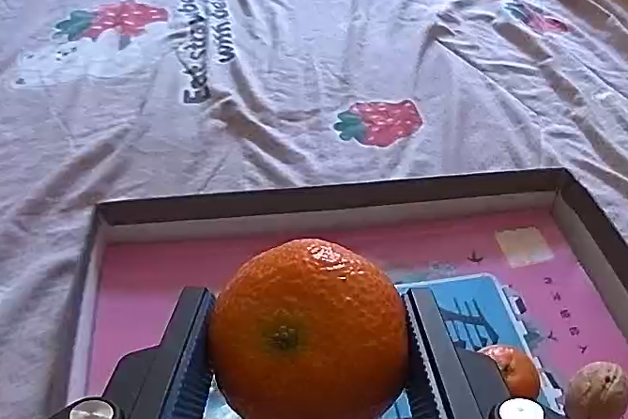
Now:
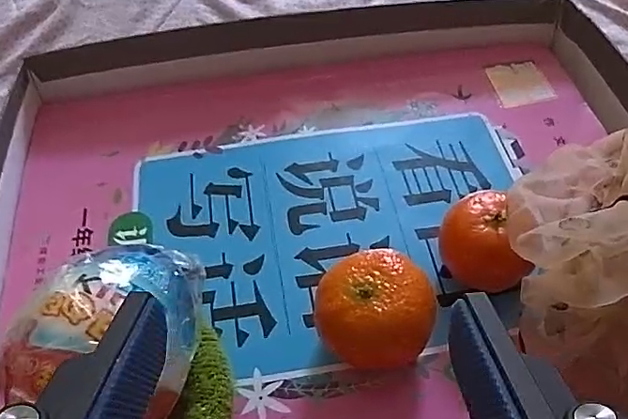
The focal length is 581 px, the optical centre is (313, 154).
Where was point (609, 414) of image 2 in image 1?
on the gripper
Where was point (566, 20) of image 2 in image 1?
[565, 189]
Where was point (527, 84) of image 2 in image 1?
[530, 246]
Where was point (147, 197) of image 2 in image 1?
hidden
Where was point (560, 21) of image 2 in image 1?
[560, 189]
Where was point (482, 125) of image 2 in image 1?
[493, 285]
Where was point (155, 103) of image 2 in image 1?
[213, 254]
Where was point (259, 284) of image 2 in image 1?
hidden
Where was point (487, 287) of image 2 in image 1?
out of view
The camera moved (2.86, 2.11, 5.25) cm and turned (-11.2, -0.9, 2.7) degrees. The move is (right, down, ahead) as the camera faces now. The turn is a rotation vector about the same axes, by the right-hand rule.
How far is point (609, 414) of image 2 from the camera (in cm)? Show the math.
Match in image 1: it moves with the camera, so can't triangulate
Depth ≈ 7.5 cm
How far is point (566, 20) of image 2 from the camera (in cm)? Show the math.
Match in image 1: (565, 189)
Lens distortion: too large to triangulate
Depth ≈ 30.3 cm
